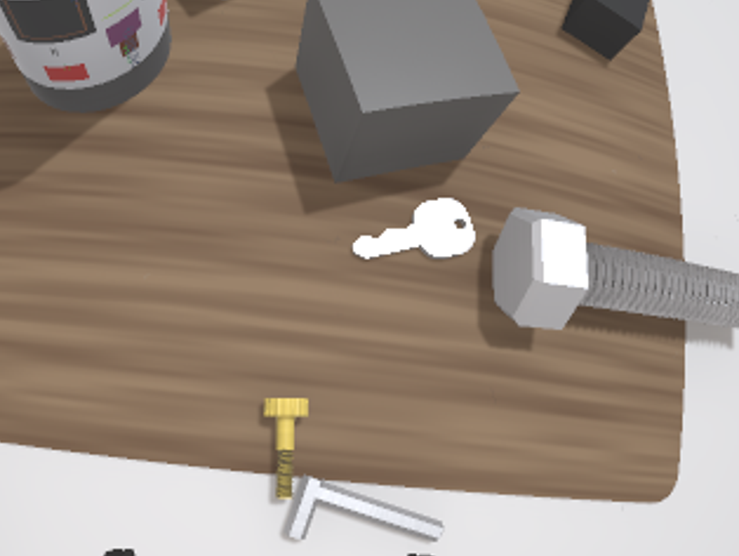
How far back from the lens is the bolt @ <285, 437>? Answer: Roughly 16 centimetres.
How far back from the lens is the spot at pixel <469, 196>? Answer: Roughly 19 centimetres.
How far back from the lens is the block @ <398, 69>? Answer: Roughly 15 centimetres.
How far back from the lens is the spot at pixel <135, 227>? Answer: Roughly 17 centimetres.
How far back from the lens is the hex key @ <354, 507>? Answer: Roughly 16 centimetres.
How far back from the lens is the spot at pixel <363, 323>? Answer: Roughly 18 centimetres.
